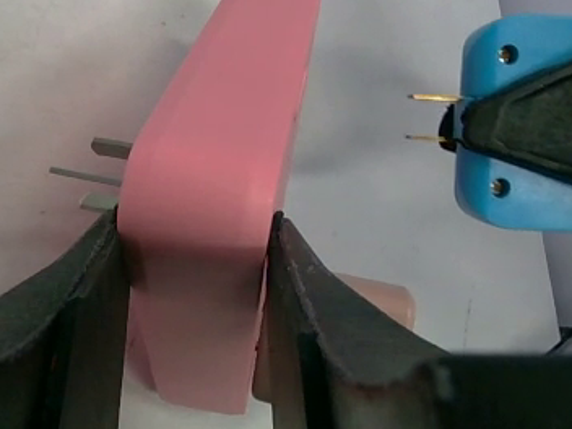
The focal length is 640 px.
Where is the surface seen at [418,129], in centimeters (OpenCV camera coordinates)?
(9.2, -6.1, 45.3)

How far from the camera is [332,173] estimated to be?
0.350 meters

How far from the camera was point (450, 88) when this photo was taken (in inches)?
20.50

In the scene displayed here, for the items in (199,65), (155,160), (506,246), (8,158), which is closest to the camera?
(155,160)

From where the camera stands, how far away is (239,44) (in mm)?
165

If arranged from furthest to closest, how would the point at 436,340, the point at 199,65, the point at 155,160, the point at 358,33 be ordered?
1. the point at 436,340
2. the point at 358,33
3. the point at 199,65
4. the point at 155,160

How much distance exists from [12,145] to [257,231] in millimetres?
107

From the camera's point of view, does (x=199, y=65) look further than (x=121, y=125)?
No

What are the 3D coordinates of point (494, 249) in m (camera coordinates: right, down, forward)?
(0.172, 0.028, 0.549)

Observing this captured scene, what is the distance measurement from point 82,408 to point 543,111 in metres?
0.155

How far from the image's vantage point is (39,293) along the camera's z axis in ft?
0.305

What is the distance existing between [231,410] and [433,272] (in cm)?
25.3

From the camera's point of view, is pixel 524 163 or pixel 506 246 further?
pixel 506 246

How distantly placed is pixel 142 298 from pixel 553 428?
0.125m

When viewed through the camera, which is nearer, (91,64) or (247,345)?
(247,345)

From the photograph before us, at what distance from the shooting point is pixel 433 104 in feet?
1.585

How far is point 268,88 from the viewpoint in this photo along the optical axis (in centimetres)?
14.9

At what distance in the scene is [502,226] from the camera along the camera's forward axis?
201 millimetres

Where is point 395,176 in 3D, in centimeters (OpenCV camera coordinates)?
(6.9, -2.5, 41.4)

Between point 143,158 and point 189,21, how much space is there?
0.163m

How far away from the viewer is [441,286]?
17.74 inches

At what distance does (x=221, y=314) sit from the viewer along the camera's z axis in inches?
6.01
